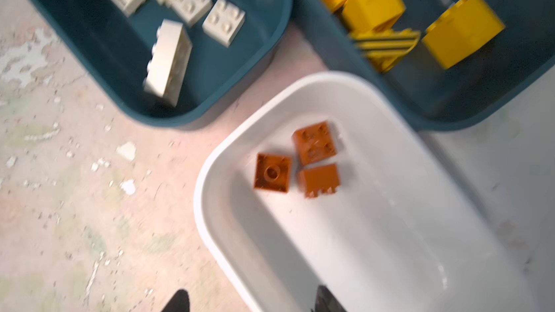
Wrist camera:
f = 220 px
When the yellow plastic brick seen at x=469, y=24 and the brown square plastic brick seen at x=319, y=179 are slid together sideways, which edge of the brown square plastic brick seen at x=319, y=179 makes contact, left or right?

right

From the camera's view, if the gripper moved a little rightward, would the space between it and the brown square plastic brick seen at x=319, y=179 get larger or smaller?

smaller

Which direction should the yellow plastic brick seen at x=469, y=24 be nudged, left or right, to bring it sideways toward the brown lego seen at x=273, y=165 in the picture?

left

